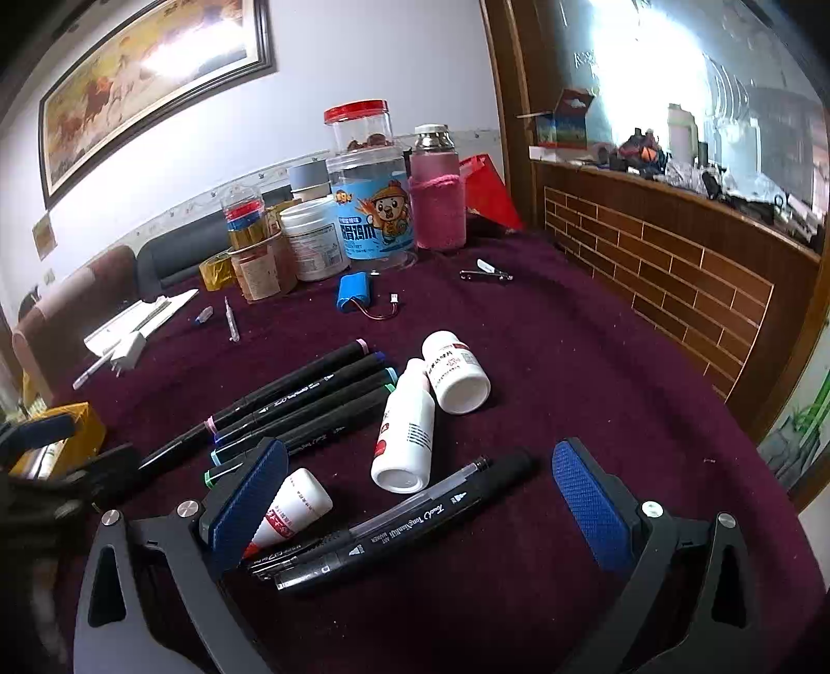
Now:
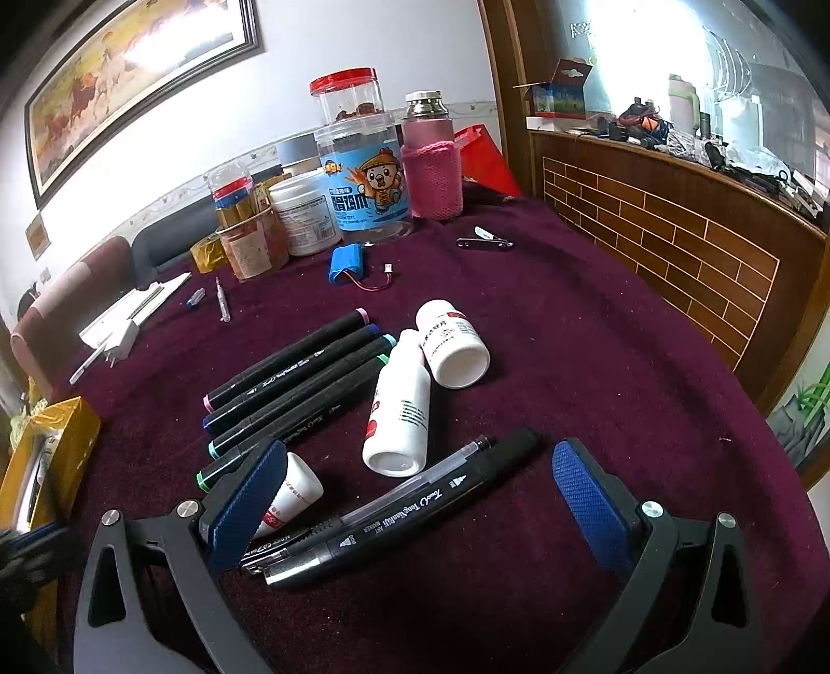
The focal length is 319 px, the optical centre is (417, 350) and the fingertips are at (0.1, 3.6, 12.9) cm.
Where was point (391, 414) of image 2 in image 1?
[399, 435]
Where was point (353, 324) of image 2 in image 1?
[360, 352]
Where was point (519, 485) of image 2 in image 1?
[514, 503]
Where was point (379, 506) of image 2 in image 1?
[385, 519]
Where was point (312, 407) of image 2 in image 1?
[318, 427]
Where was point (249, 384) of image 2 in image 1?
[260, 404]
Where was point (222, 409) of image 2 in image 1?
[232, 426]
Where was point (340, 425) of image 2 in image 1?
[346, 446]
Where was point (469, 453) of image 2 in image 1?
[469, 473]
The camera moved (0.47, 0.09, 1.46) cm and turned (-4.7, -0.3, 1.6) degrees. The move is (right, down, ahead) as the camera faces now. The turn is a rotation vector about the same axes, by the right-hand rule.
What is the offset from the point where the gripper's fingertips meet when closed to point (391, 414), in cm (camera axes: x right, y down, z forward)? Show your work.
In image 1: (399, 435)
Lens distortion: small
Corrected for the turn = (399, 435) rotated by (4.7, 0.3, -1.6) degrees = (403, 408)
Parallax in x = 403 − 391 = 12 px
Pixels from centre = 403 − 417 = -14 px
Depth = (focal length × move right − pixels from centre × move ahead) ÷ parallax = (319 × 0.47 − (-14) × 1.46) ÷ 12 = (149.93 − (-20.44)) ÷ 12 = 170.37 ÷ 12 = 14.2 cm
Right of the camera = (x − centre x) × depth ÷ focal length = (391 − 417) × 14.2 ÷ 319 = -1.2 cm
Down from the camera = (y − centre y) × depth ÷ focal length = (414 − 350) × 14.2 ÷ 319 = 2.8 cm
Offset = (right, down, depth) − fingertips = (-1.2, 2.8, 14.2) − (0.1, 3.6, 12.9) = (-1.3, -0.8, 1.3) cm
If I closed now, would that point be between the fingertips? maybe
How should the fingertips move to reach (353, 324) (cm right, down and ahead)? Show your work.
In image 1: (360, 352)
Lens distortion: small
Corrected for the turn = (360, 352) rotated by (4.7, 0.3, -1.6) degrees = (361, 327)
Parallax in x = 361 − 353 = 8 px, too small to triangulate
Depth by eye ≈ 23.9 cm
Right of the camera = (x − centre x) × depth ÷ focal length = (353 − 417) × 23.9 ÷ 319 = -4.8 cm
Down from the camera = (y − centre y) × depth ÷ focal length = (324 − 350) × 23.9 ÷ 319 = -1.9 cm
Offset = (right, down, depth) − fingertips = (-4.8, -1.9, 23.9) − (0.1, 3.6, 12.9) = (-4.9, -5.5, 11.0) cm
If I closed now, would that point be between the fingertips? no
